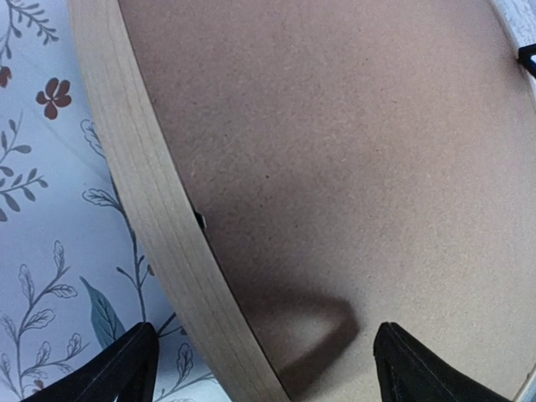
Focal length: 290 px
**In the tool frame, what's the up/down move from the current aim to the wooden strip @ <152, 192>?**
2.2 in up

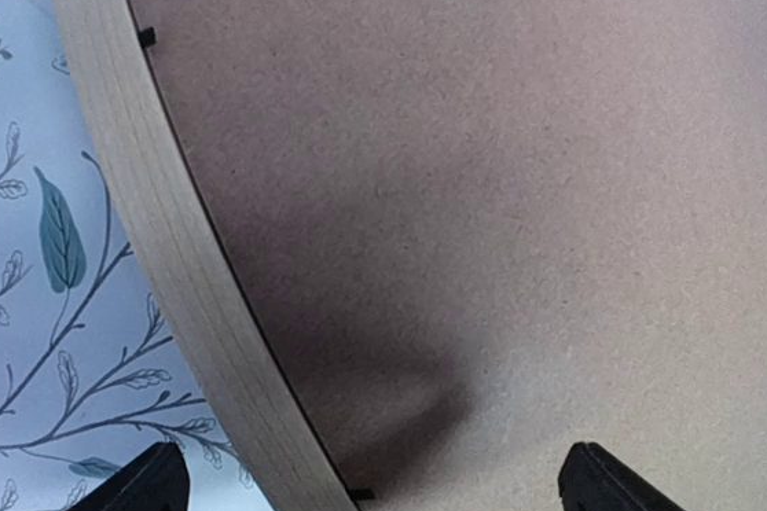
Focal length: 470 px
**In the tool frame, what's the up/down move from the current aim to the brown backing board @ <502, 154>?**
2.2 in up

